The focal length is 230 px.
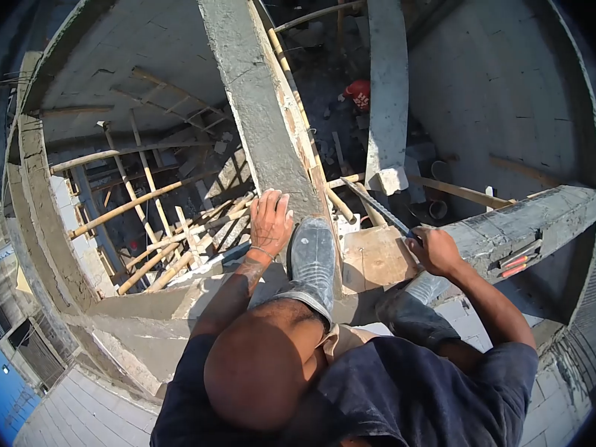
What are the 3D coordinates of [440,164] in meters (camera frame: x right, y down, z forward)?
(1.478, -0.619, 1.975)

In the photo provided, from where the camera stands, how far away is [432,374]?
0.601ft

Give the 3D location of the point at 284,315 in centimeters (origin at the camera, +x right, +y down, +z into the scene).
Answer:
(-1.6, 11.2, 26.4)

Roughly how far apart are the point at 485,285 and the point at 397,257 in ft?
1.283

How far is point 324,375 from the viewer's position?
7.78 inches

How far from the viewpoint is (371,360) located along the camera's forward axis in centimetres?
24.8

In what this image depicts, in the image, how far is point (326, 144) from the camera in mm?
2924

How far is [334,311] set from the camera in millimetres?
607

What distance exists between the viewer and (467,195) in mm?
1062

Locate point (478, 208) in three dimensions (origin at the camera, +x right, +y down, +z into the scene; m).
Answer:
(1.643, -0.153, 1.601)

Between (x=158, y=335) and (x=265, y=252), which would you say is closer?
(x=265, y=252)

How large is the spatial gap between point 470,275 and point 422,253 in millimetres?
101

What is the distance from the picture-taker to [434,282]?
0.480m

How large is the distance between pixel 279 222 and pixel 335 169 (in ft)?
8.895

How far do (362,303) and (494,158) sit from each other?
1.660m

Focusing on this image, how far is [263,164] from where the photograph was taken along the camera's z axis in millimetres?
492

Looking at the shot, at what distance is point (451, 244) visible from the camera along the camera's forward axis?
34.1 cm

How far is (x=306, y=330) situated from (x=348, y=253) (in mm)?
562

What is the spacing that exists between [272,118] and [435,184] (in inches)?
56.38
